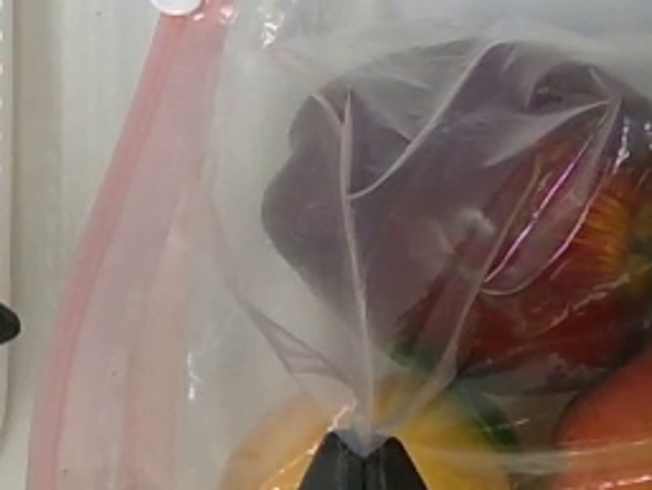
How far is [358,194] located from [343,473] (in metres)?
0.083

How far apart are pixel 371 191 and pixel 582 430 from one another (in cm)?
6.1

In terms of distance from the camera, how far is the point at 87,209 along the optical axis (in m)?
0.331

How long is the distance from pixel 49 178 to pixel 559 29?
17.4 centimetres

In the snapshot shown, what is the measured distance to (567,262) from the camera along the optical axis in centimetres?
18.4

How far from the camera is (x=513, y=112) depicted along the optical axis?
19.6 centimetres

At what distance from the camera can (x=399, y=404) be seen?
18.3 centimetres

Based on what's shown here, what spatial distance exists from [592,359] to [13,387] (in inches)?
8.54

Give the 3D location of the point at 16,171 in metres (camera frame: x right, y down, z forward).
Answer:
(-0.104, -0.024, 0.344)

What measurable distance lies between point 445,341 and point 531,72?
0.060 metres

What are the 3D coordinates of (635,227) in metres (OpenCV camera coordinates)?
(0.058, -0.003, 0.185)

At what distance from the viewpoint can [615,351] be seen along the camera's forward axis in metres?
0.183

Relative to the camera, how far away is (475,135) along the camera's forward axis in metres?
0.194

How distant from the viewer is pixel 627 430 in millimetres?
178

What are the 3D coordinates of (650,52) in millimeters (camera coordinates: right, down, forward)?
(83, -49, 253)

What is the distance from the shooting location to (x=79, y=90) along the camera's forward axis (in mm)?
339

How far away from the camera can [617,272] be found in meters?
0.183
